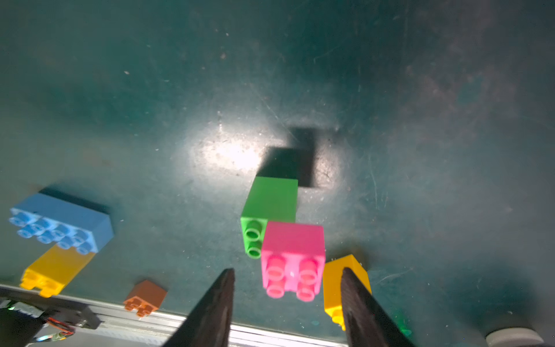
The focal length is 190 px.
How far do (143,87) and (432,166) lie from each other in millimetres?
190

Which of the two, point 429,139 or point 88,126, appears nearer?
point 429,139

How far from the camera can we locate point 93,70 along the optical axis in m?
0.120

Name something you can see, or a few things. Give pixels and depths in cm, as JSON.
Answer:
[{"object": "pink cube", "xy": [292, 258], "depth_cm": 9.6}]

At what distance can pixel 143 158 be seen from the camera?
150 millimetres

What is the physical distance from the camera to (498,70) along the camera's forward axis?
0.097 meters

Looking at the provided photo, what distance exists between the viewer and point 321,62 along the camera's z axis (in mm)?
103

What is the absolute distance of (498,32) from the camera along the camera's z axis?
90 millimetres

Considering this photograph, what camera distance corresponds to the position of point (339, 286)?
166 mm

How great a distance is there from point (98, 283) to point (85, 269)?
0.031 meters

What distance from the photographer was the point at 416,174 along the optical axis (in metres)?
0.130

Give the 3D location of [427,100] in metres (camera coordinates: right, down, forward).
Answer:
(0.080, -0.036, 0.107)

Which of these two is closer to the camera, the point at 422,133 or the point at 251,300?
the point at 422,133

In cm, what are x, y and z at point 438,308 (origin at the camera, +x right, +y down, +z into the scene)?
(16.8, 13.9, 20.9)

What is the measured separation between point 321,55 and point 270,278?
111mm

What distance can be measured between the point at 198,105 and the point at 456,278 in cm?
25.8

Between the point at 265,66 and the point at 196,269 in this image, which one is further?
the point at 196,269

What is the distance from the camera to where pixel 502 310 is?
0.198 meters
